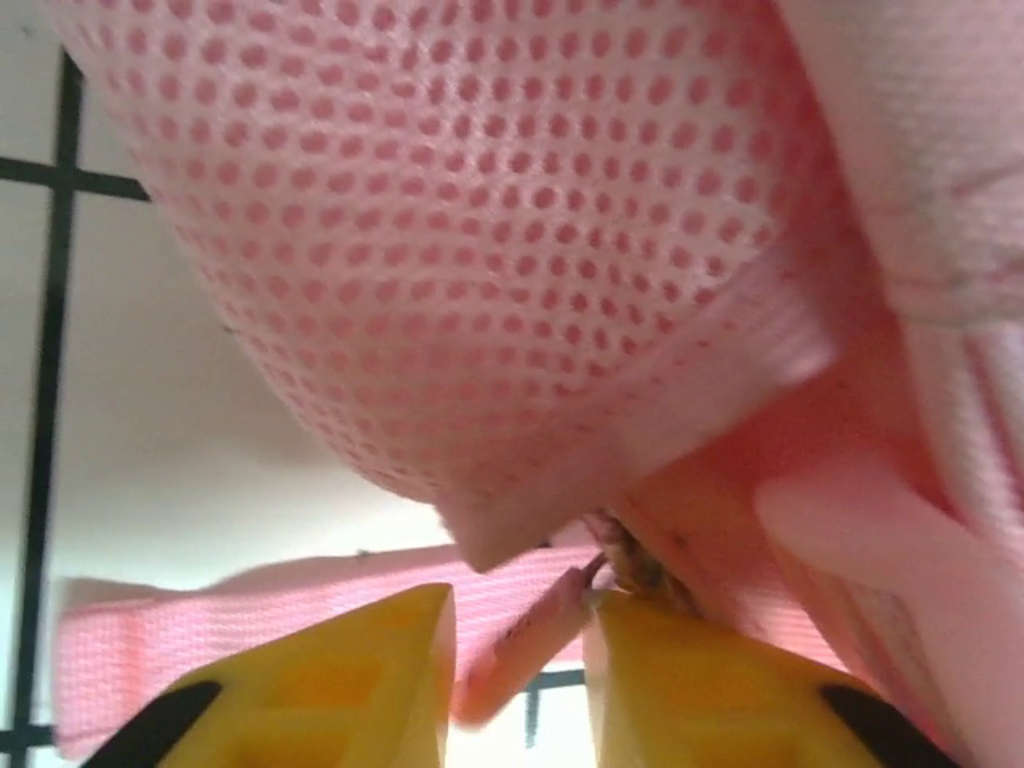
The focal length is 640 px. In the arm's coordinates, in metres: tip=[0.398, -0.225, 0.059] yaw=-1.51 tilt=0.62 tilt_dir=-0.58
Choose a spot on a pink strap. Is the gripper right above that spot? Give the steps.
Pink strap: pixel (122, 648)
Where the gripper would land: (427, 548)
Offset right in the image ≈ -0.058 m
Offset up in the image ≈ -0.015 m
Image right, in the arm's axes = (cos(yaw), sin(yaw)) = (cos(-1.51), sin(-1.51)) = (0.061, -0.998)
Image up, in the arm's axes = (-sin(yaw), cos(yaw)) = (0.998, 0.061)
Move = offset right × image right + offset up × image up = -0.058 × (0.061, -0.998) + (-0.015) × (0.998, 0.061) = (-0.019, 0.057) m
Target = tip + move = (0.398, -0.225) + (-0.019, 0.057) = (0.379, -0.168) m
Distance to move = √((-0.019)² + 0.057²) = 0.060 m
Lined up (within 0.02 m)? 0.060 ≥ 0.02, so no
